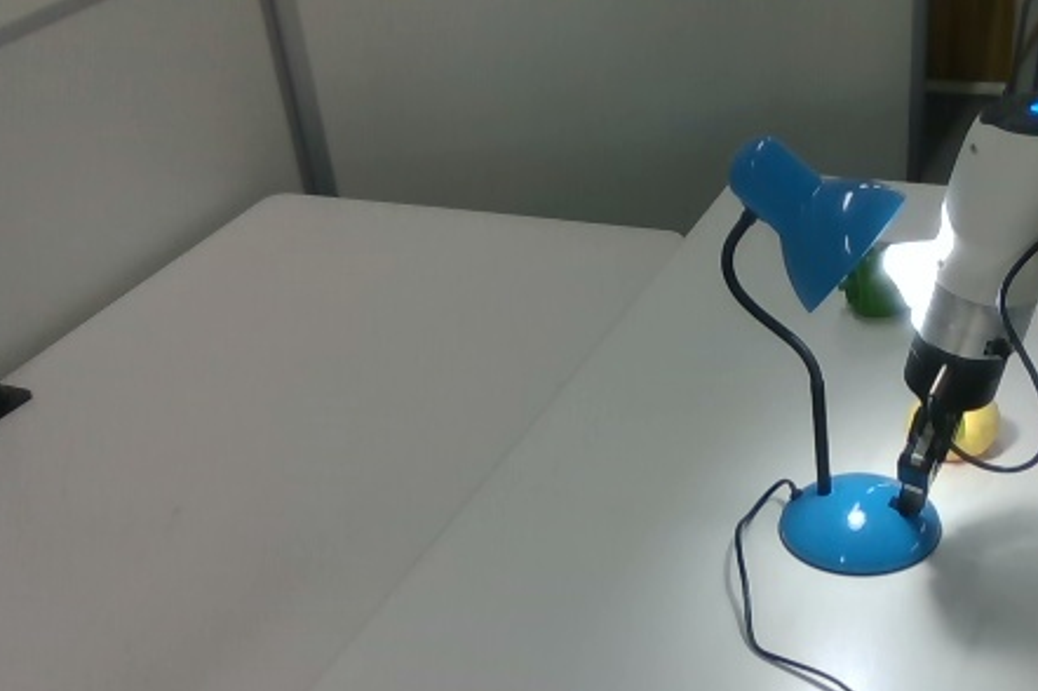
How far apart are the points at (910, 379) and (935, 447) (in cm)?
6.1
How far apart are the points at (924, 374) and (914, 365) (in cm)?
1.2
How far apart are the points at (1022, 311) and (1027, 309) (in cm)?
0.5
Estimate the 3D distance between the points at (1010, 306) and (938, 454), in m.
0.16
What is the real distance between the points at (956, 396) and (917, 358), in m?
0.04
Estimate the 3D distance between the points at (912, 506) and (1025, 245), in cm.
27.3
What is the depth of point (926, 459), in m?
1.10
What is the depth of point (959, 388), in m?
1.08
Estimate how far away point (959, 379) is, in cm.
107.0
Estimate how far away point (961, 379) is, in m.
1.07
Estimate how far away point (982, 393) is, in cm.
108.5
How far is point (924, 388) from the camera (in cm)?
108.9
